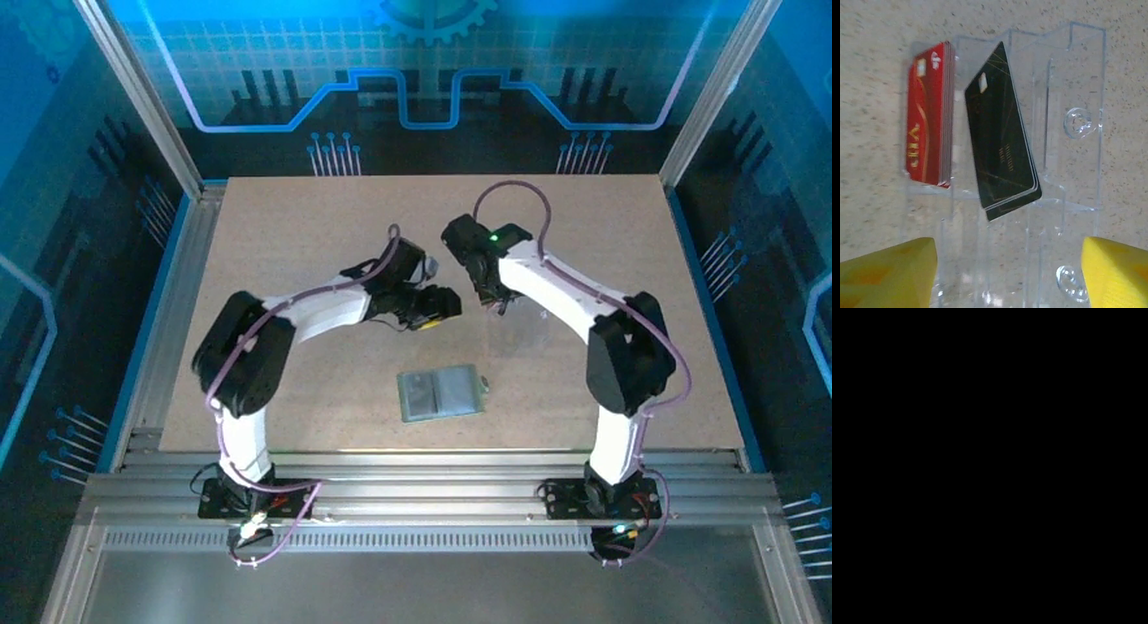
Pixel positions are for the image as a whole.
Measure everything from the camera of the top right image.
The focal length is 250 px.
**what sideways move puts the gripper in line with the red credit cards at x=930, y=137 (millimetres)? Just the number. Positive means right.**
-48

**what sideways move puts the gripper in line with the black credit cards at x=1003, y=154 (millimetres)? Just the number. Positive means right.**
-3

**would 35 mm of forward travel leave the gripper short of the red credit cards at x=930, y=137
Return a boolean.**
True

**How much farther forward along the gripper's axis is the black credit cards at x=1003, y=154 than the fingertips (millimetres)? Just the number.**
54

